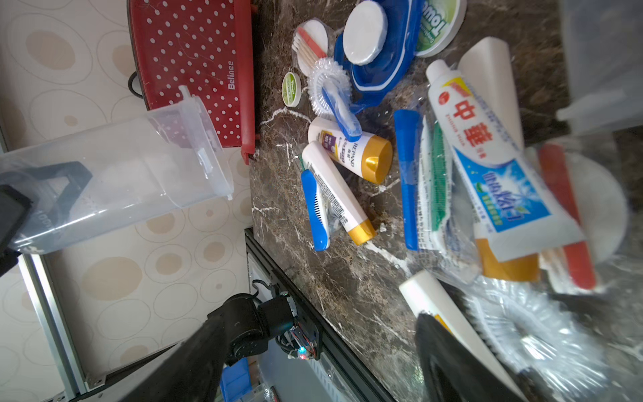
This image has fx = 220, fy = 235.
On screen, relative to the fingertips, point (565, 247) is higher.
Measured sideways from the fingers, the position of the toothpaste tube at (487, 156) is 7.6 centimetres to the right.
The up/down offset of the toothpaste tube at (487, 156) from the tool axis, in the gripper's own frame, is 5.8 centimetres up.
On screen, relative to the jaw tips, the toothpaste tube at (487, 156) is higher.
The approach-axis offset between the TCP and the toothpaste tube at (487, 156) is 3.9 centimetres.
